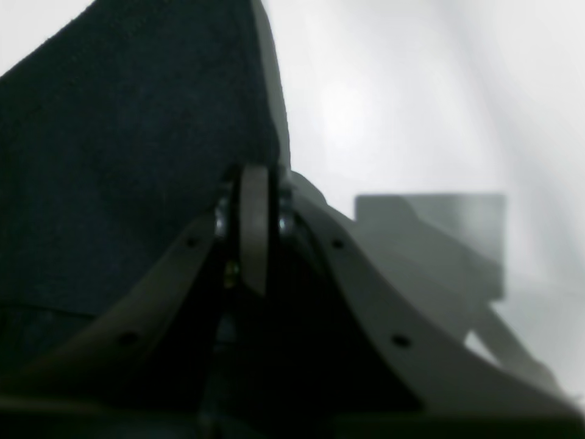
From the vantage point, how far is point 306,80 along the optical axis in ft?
0.38

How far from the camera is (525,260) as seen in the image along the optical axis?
108mm

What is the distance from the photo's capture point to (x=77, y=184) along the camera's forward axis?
0.14 metres

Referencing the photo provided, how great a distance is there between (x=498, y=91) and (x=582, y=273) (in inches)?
2.33

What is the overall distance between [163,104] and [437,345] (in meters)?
0.12

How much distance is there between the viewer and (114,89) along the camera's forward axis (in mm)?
126

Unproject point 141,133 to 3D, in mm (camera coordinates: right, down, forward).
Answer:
(-60, -34, 127)

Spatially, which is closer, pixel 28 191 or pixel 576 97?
pixel 576 97

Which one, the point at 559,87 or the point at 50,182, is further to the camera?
the point at 50,182

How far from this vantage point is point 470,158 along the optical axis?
10.8 centimetres

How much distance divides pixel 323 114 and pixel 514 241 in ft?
0.24

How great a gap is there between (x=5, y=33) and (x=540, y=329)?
23.8cm

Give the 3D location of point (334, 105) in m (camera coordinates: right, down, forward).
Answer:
(0.014, -0.039, 0.115)

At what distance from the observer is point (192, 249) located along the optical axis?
0.270 ft

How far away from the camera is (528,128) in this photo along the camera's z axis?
104 millimetres

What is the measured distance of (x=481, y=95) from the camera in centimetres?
10.6

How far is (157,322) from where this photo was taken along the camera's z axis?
2.32 inches

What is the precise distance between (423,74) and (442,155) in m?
0.03

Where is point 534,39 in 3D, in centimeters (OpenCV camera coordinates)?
(6.9, -5.1, 10.1)

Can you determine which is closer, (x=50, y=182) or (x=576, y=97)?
(x=576, y=97)

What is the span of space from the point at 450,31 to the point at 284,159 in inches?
2.49
